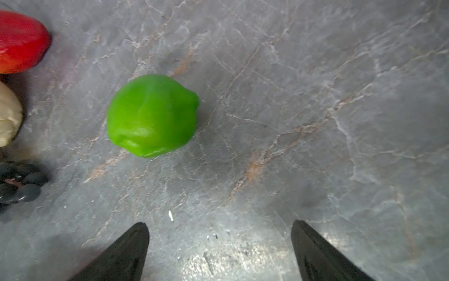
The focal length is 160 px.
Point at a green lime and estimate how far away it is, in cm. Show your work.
Position in the image: (152, 110)
Edge pixels: (114, 96), (191, 136)
Span in pixels = √((191 − 114)² + (136 − 96)²) = 87 px
True span ≈ 5.5 cm
Depth = focal length × true span / span in pixels = 160 × 5.5 / 87 = 10.1 cm
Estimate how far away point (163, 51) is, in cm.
14.1
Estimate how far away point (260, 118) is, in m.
0.12
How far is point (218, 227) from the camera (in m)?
0.13
